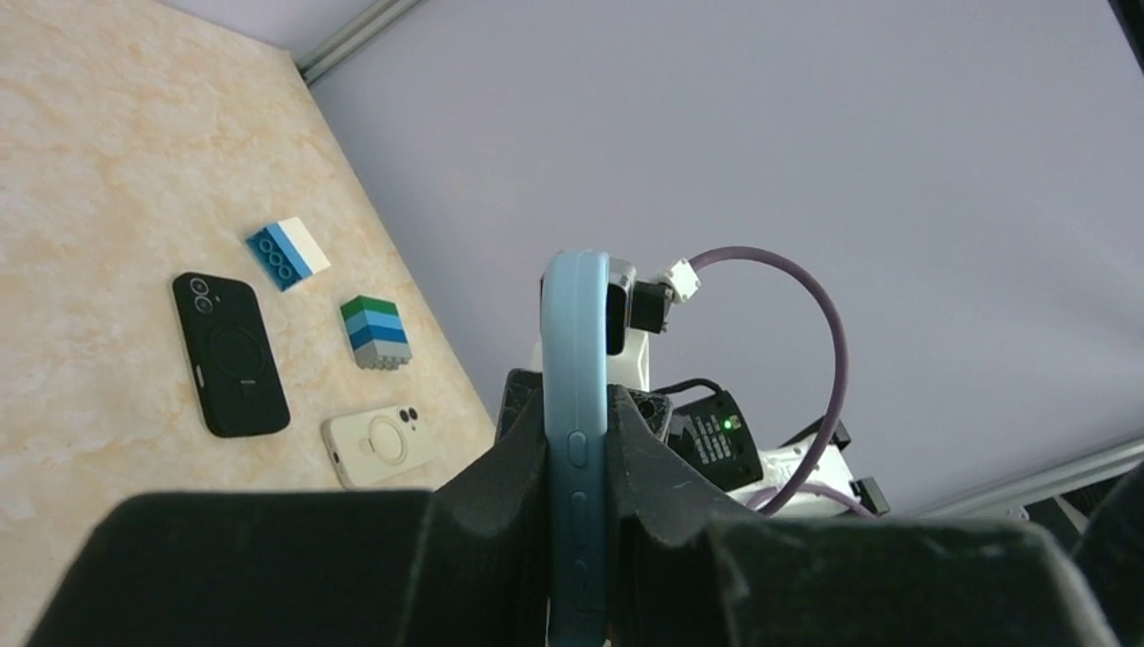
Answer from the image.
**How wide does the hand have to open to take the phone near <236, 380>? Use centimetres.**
roughly 7.0cm

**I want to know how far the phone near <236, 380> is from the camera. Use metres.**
That's 0.496m.

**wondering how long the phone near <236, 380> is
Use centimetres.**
Probably 15.1cm.

